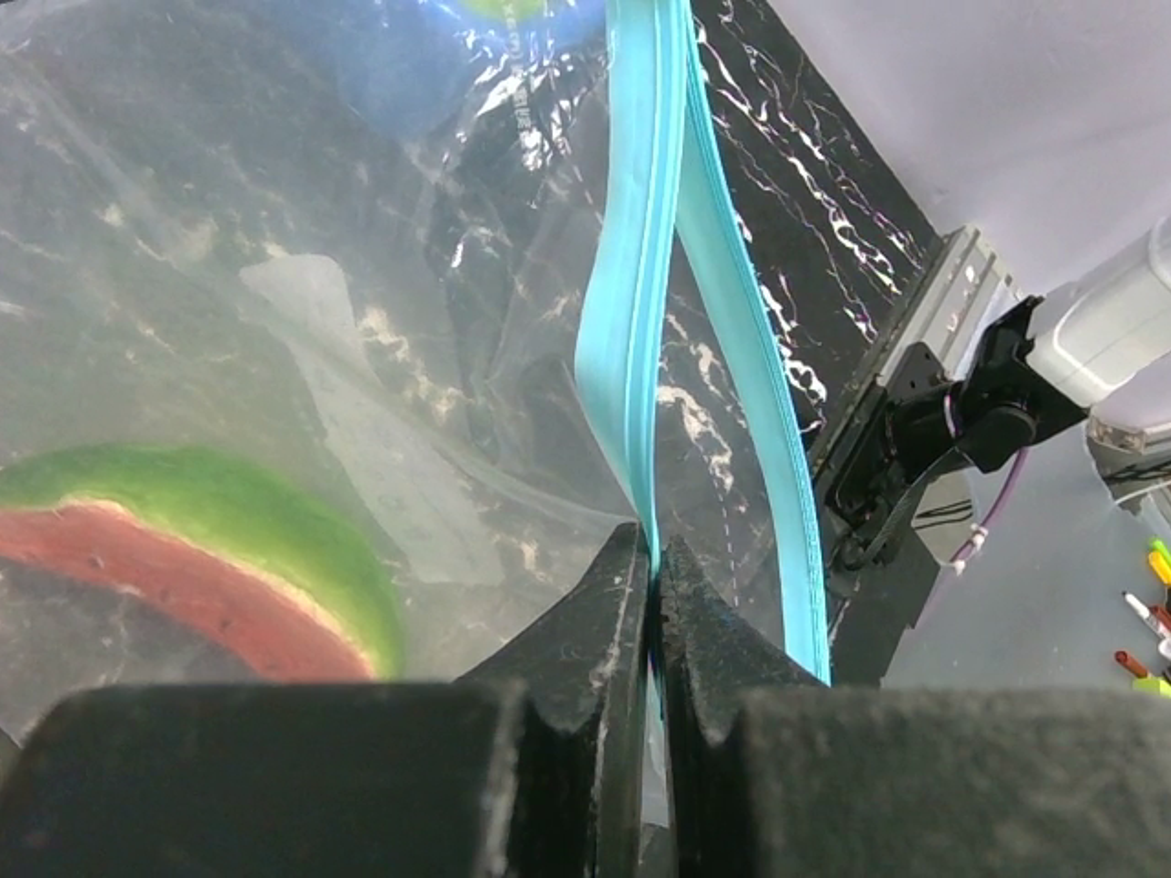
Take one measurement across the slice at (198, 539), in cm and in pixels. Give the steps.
Actual span ≈ 6.6 cm
Endpoints: (167, 611), (235, 458)
Span in the image = √((235 - 167)² + (611 - 458)²) = 167 px
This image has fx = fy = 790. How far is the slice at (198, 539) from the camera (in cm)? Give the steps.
Depth = focal length × actual span / span in the image = 790 × 6.6 / 167 = 31.2 cm
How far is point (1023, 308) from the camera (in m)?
0.496
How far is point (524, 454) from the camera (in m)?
0.415
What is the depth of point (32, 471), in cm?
29.0
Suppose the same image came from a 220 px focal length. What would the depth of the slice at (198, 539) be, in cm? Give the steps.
Depth = focal length × actual span / span in the image = 220 × 6.6 / 167 = 8.7 cm
